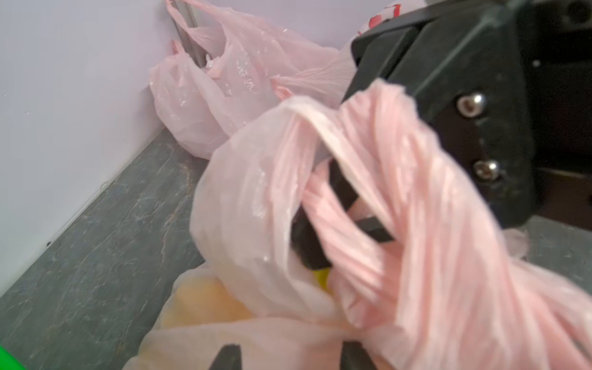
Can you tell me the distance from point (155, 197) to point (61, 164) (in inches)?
5.98

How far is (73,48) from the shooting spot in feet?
1.517

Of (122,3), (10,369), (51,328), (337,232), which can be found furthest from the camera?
(122,3)

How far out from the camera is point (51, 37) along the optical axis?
1.426 ft

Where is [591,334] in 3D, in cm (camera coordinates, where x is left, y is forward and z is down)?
(-7.0, 7.8, 3.3)

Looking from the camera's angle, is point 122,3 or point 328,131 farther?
point 122,3

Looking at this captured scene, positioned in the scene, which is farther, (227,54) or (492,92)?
(227,54)

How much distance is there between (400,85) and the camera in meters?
0.089

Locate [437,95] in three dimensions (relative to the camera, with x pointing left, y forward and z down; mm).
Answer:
(-37, 84, -22)

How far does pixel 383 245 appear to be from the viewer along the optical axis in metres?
0.080

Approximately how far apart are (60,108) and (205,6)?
0.285m

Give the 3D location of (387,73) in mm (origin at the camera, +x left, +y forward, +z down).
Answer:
(-28, 100, -33)

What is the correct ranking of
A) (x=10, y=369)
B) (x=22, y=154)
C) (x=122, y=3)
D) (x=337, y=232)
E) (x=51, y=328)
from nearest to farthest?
1. (x=337, y=232)
2. (x=10, y=369)
3. (x=51, y=328)
4. (x=22, y=154)
5. (x=122, y=3)

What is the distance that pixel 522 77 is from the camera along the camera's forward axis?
3.49 inches

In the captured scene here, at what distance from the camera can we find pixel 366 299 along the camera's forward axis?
81 mm

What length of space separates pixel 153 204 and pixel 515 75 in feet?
1.491

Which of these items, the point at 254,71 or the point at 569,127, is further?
the point at 254,71

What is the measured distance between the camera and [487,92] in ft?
0.285

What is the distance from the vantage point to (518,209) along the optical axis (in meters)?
0.101

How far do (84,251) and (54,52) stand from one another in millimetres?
269

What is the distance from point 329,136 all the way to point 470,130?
1.66 inches

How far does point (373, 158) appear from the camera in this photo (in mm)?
80

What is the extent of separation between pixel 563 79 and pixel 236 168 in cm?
9.1
